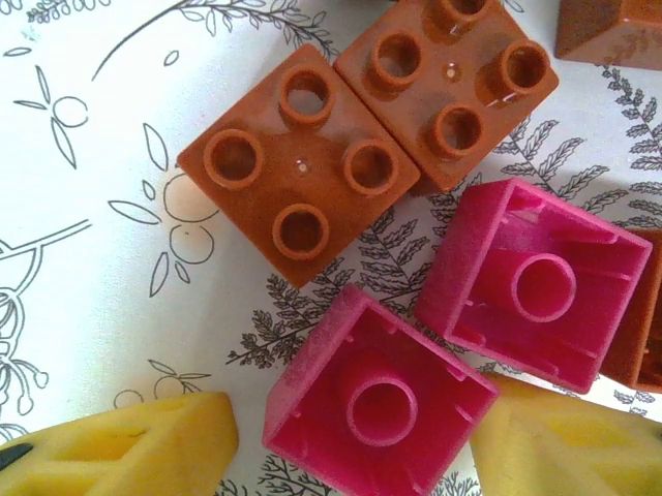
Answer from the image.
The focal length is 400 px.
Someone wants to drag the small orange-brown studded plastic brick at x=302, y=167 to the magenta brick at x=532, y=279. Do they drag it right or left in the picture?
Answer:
right
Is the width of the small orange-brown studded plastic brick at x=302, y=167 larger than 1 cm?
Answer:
yes
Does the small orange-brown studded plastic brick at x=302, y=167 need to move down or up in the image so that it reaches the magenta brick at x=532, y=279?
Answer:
down
